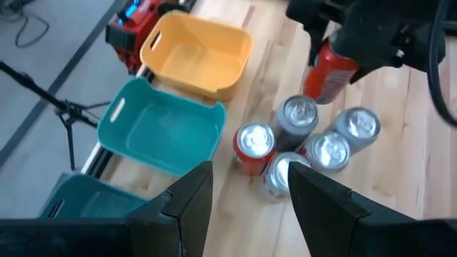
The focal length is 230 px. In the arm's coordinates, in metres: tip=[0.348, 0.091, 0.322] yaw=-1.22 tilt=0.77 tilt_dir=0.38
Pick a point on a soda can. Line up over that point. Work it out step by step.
Soda can: at (254, 141)
Going straight down, the gripper lands at: (241, 218)
Offset right in the picture ≈ 0.018 m
Offset up in the picture ≈ 0.096 m
Picture right, in the arm's axes = (cos(yaw), sin(yaw)) = (cos(-1.22), sin(-1.22)) = (0.344, -0.939)
Picture up, in the arm's axes = (-sin(yaw), cos(yaw)) = (0.939, 0.344)
Move = offset right * picture right + offset up * picture up = 0.018 * (0.344, -0.939) + 0.096 * (0.939, 0.344) = (0.096, 0.016) m
New position = tip + move = (0.348, 0.091) + (0.096, 0.016) = (0.444, 0.107) m
Distance to move = sqrt(0.096^2 + 0.016^2) = 0.097 m
Lined up already (within 0.02 m)? 0.097 >= 0.02, so no
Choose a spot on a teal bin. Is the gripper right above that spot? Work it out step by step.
Teal bin: at (161, 128)
Going straight down, the gripper lands at: (241, 218)
Offset right in the picture ≈ -0.161 m
Offset up in the picture ≈ 0.170 m
Picture right, in the arm's axes = (cos(yaw), sin(yaw)) = (cos(-1.22), sin(-1.22)) = (0.344, -0.939)
Picture up, in the arm's axes = (-sin(yaw), cos(yaw)) = (0.939, 0.344)
Move = offset right * picture right + offset up * picture up = -0.161 * (0.344, -0.939) + 0.170 * (0.939, 0.344) = (0.104, 0.210) m
New position = tip + move = (0.348, 0.091) + (0.104, 0.210) = (0.452, 0.301) m
Distance to move = sqrt(0.104^2 + 0.210^2) = 0.234 m
Lined up (within 0.02 m)? 0.234 >= 0.02, so no
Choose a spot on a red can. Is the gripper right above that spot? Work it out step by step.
Red can: at (335, 68)
Going straight down, the gripper lands at: (241, 218)
Offset right in the picture ≈ 0.127 m
Offset up in the picture ≈ 0.177 m
Picture right, in the arm's axes = (cos(yaw), sin(yaw)) = (cos(-1.22), sin(-1.22)) = (0.344, -0.939)
Picture up, in the arm's axes = (-sin(yaw), cos(yaw)) = (0.939, 0.344)
Move = offset right * picture right + offset up * picture up = 0.127 * (0.344, -0.939) + 0.177 * (0.939, 0.344) = (0.210, -0.058) m
New position = tip + move = (0.348, 0.091) + (0.210, -0.058) = (0.558, 0.033) m
Distance to move = sqrt(0.210^2 + (-0.058)^2) = 0.218 m
Lined up (within 0.02 m)? 0.218 >= 0.02, so no
